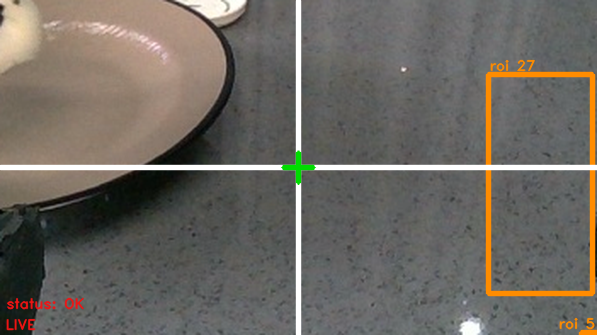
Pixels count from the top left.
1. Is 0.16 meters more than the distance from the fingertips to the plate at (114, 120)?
no
